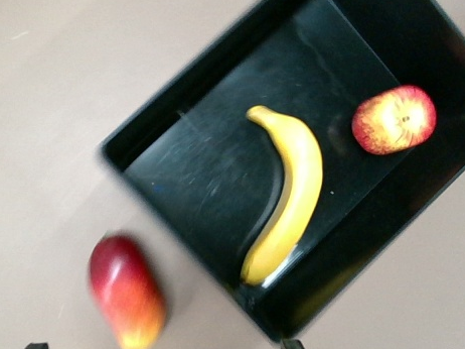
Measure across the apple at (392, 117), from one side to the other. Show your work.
Actual size ≈ 6.0 cm
Opposite edges: (383, 93), (404, 149)
Apparent size = √((404 − 383)² + (149 − 93)²) = 60 px
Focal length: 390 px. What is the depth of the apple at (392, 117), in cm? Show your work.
Distance = focal length × actual size ÷ apparent size = 390 × 6.0 ÷ 60 = 39.0 cm
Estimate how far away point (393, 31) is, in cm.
40.7
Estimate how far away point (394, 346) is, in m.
0.46
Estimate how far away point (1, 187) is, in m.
0.41
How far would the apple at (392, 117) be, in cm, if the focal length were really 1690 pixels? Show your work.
Distance = focal length × actual size ÷ apparent size = 1690 × 6.0 ÷ 60 = 169.0 cm
